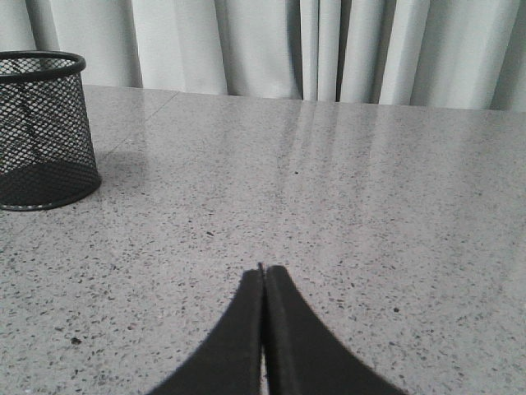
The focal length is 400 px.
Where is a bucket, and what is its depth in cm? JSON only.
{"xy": [42, 131], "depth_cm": 27.0}
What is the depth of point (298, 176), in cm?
35.7
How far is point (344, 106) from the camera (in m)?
0.560
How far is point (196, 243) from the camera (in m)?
0.260
